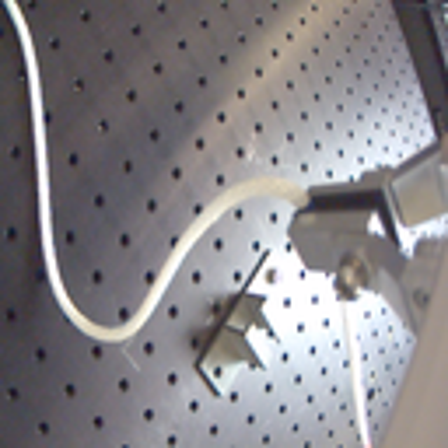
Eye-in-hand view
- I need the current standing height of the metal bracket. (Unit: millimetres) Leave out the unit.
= 29
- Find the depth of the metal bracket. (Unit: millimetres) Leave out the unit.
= 239
